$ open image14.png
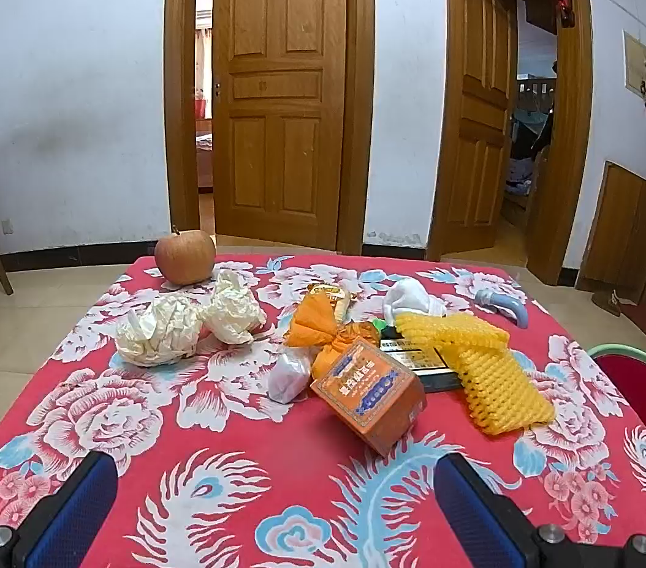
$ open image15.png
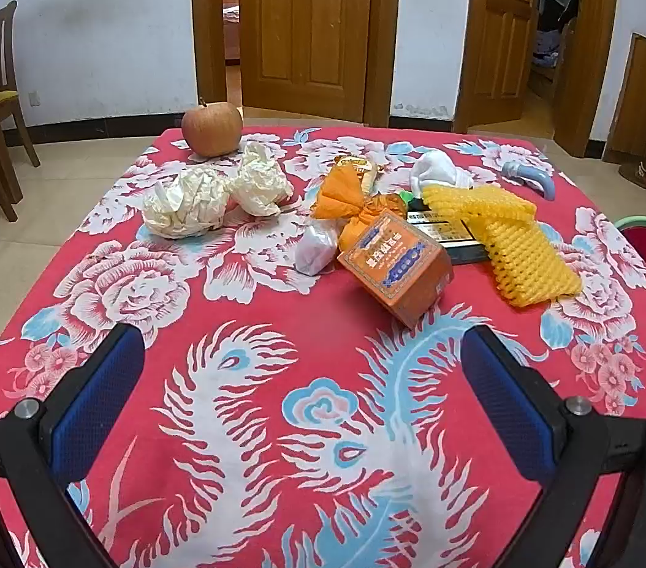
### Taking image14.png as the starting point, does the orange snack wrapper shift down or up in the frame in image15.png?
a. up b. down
a. up

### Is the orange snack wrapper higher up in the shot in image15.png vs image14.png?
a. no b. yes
b. yes

